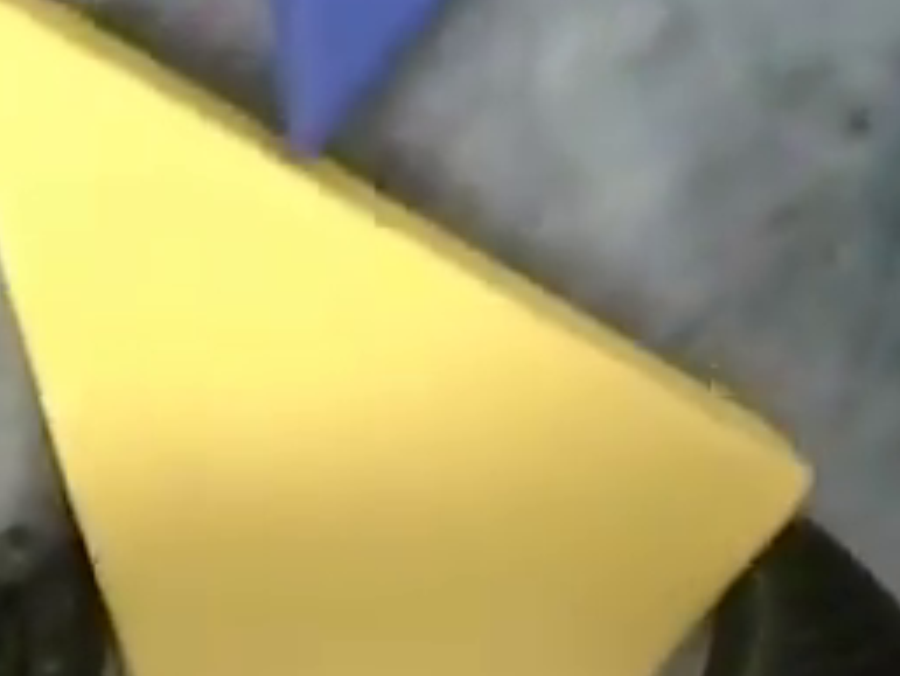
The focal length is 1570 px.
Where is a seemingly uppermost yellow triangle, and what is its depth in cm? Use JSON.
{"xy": [411, 520], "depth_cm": 10.8}
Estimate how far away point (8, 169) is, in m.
0.100
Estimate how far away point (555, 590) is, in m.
0.110
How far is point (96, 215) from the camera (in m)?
0.101
